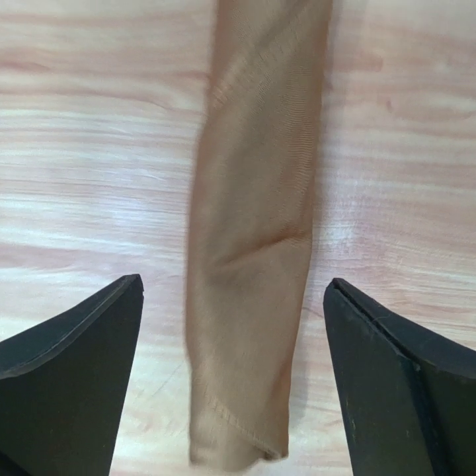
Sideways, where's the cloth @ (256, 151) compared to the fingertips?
11 millimetres to the right
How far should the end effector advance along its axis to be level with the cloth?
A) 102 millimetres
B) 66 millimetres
B)
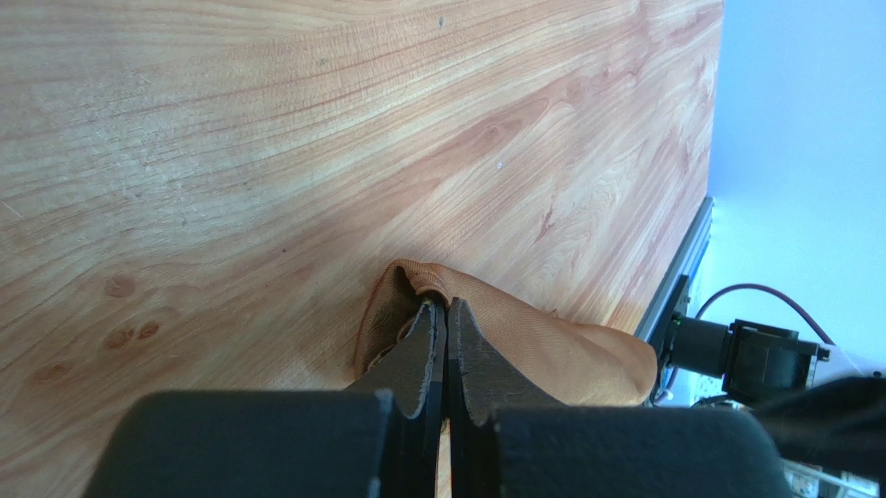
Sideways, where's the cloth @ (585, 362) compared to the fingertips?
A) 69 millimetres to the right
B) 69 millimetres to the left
A)
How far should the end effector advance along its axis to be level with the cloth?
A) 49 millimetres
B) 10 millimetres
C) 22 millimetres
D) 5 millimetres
C)
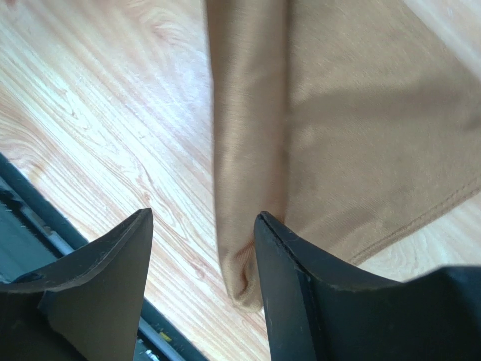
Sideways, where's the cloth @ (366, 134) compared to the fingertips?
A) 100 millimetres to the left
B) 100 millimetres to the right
B)
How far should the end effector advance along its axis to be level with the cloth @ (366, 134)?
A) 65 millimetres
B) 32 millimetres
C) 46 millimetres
A)
